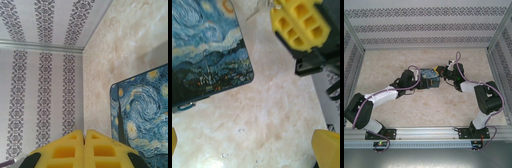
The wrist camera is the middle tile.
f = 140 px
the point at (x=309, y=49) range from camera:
13.7 cm.
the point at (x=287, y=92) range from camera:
41.5 cm.
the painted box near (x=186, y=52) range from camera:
13.0 cm.
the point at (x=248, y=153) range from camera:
25.6 cm.
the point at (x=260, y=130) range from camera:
29.3 cm.
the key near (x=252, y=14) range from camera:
36.7 cm.
